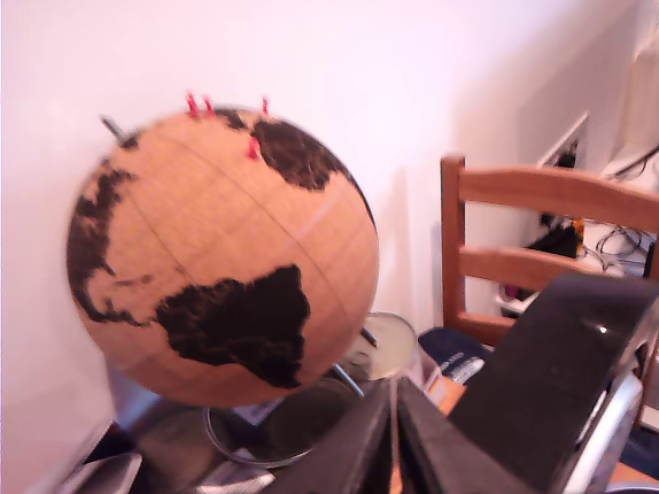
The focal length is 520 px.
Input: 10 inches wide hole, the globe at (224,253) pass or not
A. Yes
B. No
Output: A
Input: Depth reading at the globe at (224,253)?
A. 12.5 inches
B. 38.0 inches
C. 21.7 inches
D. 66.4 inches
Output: A
